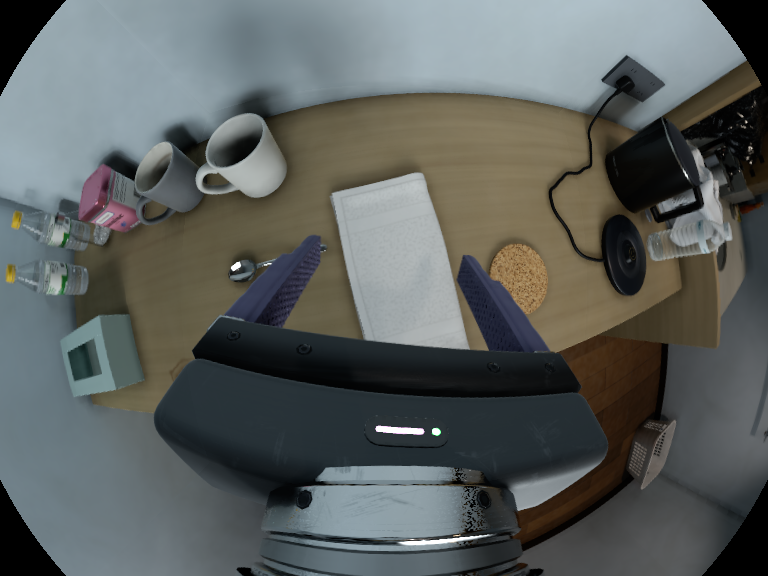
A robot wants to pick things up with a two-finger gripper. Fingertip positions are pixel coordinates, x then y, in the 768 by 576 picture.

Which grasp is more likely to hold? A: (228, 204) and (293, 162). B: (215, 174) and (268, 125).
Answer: B

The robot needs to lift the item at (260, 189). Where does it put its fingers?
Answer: [[217, 177], [273, 129]]

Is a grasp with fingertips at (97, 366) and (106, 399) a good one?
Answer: Yes

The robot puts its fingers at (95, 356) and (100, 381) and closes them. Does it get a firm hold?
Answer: No

